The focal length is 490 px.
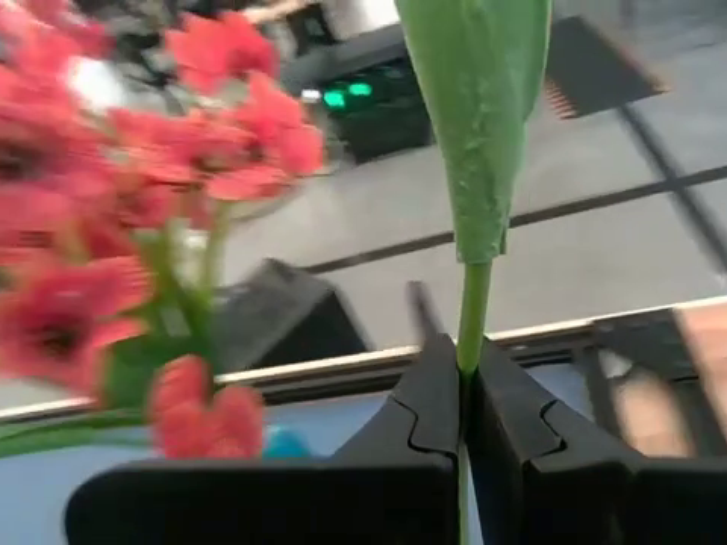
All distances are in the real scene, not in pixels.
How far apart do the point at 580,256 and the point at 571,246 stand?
6.9 cm

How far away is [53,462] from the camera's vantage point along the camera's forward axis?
0.51m

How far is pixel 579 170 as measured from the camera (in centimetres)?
200.8

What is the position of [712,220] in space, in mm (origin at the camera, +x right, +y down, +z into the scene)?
(1159, -174, 1506)

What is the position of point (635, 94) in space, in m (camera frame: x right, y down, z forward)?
(1.319, -0.865, 2.243)

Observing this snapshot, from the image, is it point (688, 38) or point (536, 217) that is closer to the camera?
point (536, 217)

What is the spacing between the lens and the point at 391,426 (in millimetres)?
65

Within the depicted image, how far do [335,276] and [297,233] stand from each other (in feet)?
1.64

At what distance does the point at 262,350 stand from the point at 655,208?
57.93 inches

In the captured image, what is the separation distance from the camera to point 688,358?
296 millimetres

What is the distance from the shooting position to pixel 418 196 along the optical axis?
2.35 metres

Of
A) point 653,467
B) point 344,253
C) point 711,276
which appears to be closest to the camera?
point 653,467

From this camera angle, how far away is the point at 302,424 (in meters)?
0.42

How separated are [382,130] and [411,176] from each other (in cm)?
38.3

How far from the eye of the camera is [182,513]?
36mm

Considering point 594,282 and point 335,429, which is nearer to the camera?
point 335,429

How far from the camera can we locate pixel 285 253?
95.07 inches

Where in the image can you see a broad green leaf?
(476, 105)
